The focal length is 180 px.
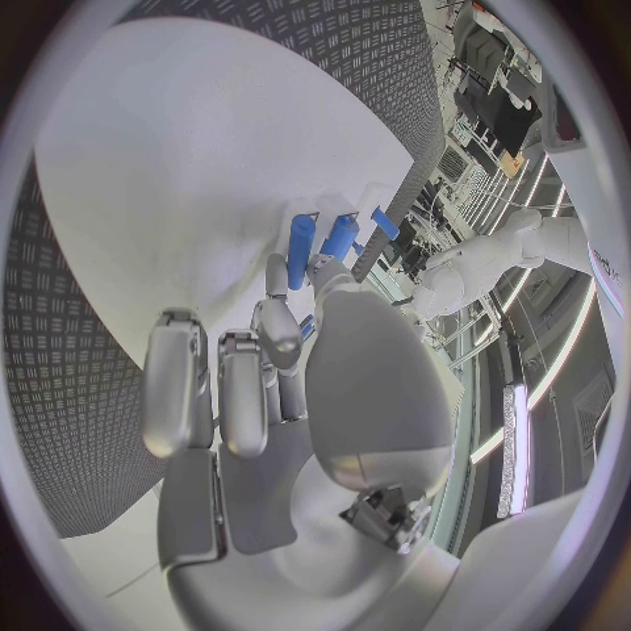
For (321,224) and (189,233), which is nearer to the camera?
(189,233)

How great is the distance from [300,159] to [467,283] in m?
0.401

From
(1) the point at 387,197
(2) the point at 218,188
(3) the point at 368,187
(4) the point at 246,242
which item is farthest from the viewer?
(1) the point at 387,197

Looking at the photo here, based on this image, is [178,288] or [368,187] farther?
[368,187]

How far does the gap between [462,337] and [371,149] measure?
2769 mm

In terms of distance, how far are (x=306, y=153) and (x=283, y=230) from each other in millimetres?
44

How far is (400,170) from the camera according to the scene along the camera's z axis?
8.01 inches

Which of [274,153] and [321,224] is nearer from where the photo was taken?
[274,153]

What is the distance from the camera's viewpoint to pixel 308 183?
0.332ft

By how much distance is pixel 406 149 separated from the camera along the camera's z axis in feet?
0.574

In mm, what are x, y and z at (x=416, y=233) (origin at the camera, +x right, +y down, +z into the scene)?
(988, -605, 1405)

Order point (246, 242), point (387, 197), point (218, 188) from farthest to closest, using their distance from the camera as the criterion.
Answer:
point (387, 197) > point (246, 242) > point (218, 188)

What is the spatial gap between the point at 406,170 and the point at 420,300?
0.730 feet

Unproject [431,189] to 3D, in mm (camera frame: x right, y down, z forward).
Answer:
(477, -390, 528)

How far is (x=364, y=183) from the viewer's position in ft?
0.505

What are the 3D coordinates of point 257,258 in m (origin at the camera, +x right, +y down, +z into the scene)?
(-0.035, -0.030, 0.112)

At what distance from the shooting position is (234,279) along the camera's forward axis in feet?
0.355

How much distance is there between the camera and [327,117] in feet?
0.247

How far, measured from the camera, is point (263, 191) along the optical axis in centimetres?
8.1

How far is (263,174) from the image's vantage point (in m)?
0.074

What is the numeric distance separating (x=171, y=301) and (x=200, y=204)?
4.4 cm

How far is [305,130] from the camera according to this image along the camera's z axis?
73 millimetres
